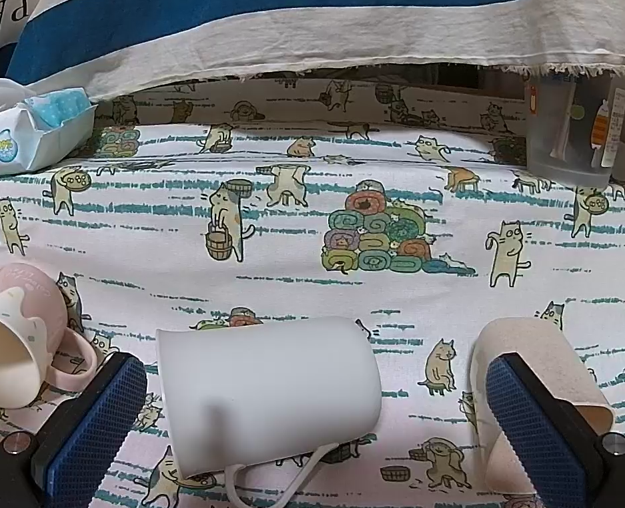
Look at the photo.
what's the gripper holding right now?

it doesn't seem to be holding anything, the jaws are open.

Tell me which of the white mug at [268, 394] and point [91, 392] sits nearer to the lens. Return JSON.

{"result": "point [91, 392]"}

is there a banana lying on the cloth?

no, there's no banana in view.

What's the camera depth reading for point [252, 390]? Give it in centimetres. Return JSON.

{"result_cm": 18.4}

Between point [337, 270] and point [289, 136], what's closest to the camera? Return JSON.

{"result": "point [337, 270]"}

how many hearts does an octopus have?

three hearts

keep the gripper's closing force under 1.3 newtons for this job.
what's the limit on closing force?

1.3 newtons

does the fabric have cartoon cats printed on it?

yes, lots of them

